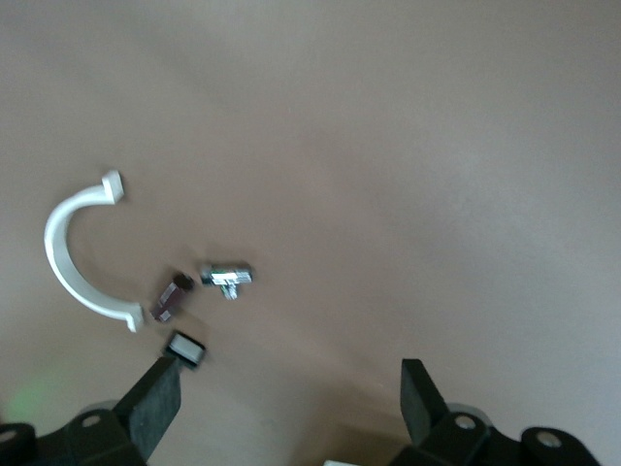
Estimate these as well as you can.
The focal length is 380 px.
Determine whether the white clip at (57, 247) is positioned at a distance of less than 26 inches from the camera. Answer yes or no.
yes
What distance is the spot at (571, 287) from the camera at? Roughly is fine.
18 inches or so.
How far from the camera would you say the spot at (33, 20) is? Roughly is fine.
Close to 14 inches.
